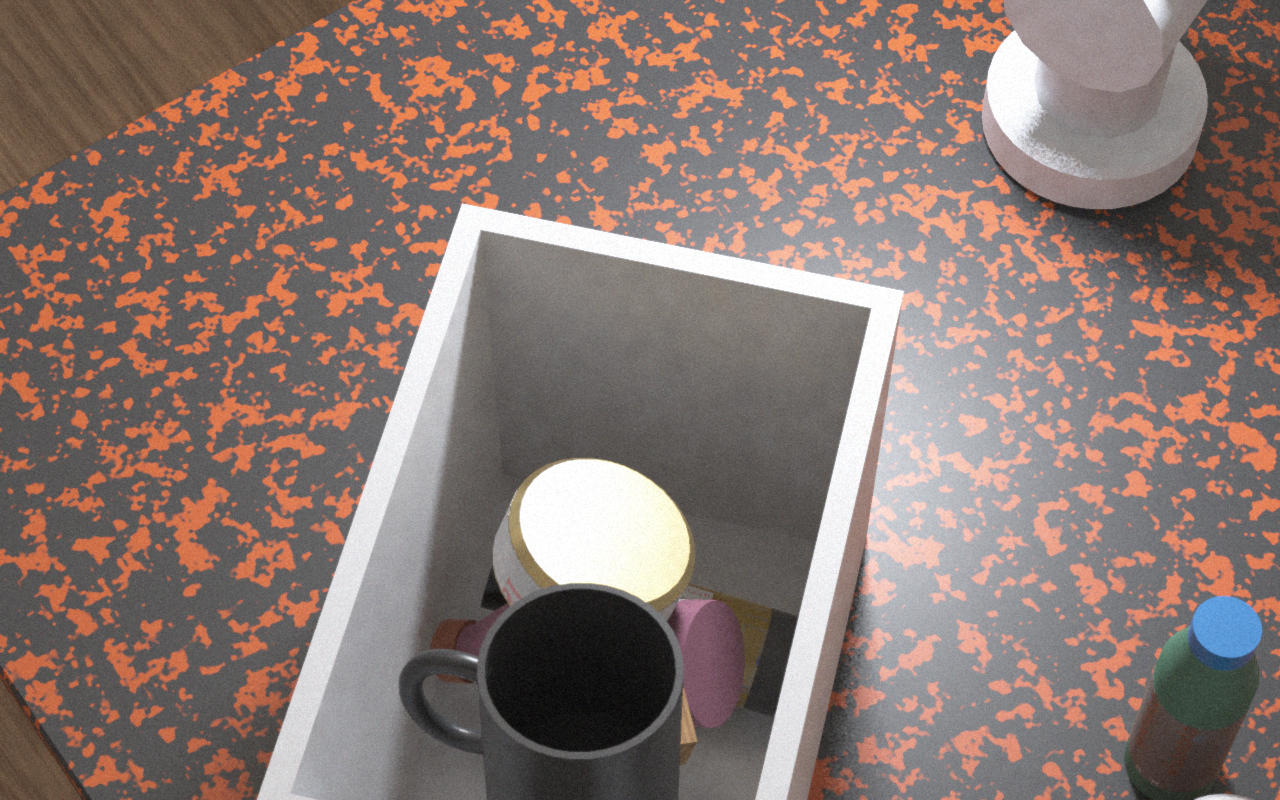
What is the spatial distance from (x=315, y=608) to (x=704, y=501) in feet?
0.662

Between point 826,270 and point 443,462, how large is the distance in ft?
1.030

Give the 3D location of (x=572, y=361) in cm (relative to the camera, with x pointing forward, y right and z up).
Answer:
(123.5, -3.2, 1.8)

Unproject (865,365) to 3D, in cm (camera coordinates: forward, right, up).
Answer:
(112.2, 9.7, 1.5)

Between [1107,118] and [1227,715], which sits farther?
[1107,118]

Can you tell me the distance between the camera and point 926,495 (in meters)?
1.342

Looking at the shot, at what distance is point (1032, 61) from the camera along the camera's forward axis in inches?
56.93

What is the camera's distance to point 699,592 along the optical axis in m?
1.250

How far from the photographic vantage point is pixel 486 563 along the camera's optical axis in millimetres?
1318

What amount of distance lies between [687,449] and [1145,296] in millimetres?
290

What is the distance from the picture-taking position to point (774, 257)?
4.658ft

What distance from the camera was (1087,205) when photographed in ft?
4.690

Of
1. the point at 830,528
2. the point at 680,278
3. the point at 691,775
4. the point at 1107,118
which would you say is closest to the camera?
the point at 830,528

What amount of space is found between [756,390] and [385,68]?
0.383 metres

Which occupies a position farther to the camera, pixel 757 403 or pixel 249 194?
pixel 249 194

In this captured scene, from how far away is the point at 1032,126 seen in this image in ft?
4.667

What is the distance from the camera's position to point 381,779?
119.3 cm
